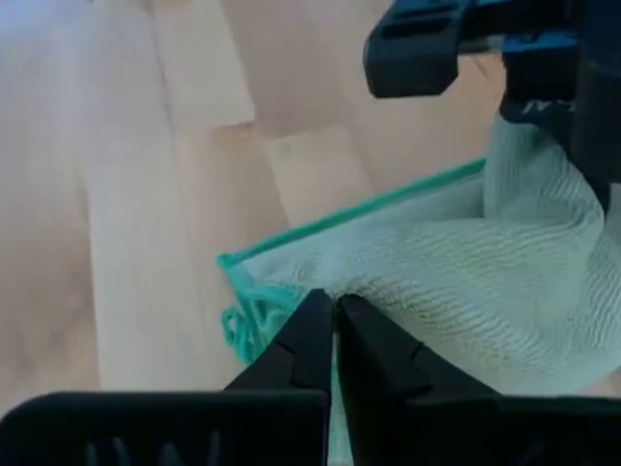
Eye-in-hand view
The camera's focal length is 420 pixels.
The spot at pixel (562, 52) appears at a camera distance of 13 cm.
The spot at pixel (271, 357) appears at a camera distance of 7 cm.
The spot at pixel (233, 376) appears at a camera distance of 17 cm.
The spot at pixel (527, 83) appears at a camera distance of 14 cm.
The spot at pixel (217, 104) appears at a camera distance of 23 cm.
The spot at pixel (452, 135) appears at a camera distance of 23 cm.
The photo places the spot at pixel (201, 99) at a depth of 23 cm.
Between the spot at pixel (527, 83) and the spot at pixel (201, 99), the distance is 16 cm.
